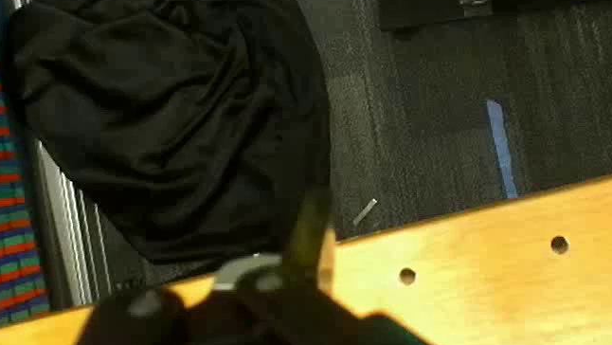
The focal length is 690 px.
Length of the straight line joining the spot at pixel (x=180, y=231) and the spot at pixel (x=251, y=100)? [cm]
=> Just about 27.9 cm.
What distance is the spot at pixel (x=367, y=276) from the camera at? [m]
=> Its depth is about 0.374 m.
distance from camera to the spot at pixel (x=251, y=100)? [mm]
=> Roughly 1283 mm from the viewpoint.
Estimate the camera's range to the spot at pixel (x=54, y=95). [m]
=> About 1.356 m.
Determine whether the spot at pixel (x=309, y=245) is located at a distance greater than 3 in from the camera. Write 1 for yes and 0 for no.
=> 1
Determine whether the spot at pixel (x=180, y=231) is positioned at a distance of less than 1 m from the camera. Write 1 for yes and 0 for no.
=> 0
